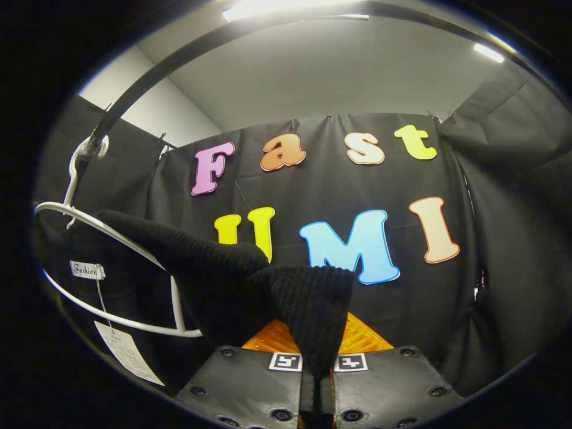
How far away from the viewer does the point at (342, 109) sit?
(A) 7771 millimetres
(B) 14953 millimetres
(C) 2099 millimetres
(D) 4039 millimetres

C

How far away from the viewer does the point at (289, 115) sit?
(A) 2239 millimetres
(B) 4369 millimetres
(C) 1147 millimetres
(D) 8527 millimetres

A

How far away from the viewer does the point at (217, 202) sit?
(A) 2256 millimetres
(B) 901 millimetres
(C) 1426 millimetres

B

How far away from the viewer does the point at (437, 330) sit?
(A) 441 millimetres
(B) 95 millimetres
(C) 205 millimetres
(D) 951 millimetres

A

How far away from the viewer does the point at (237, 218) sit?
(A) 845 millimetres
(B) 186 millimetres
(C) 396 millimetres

A

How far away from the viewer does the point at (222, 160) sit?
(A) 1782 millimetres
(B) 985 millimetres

B

